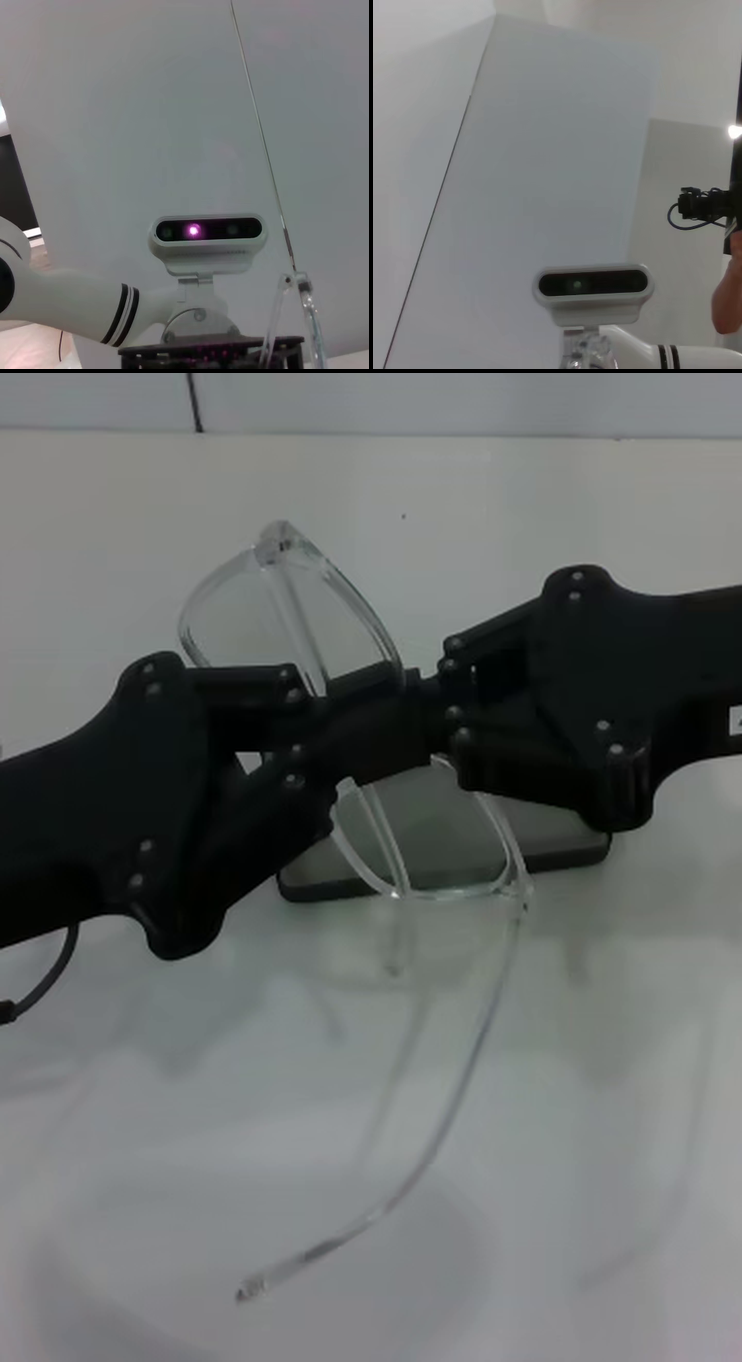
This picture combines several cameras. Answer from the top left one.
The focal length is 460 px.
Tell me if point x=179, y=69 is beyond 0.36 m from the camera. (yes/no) Yes
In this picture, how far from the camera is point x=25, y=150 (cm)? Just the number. 79.3
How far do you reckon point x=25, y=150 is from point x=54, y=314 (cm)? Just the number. 43.4
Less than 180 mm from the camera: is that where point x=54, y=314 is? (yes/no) No
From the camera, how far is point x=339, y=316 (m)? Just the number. 0.730
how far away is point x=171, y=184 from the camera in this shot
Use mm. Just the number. 760
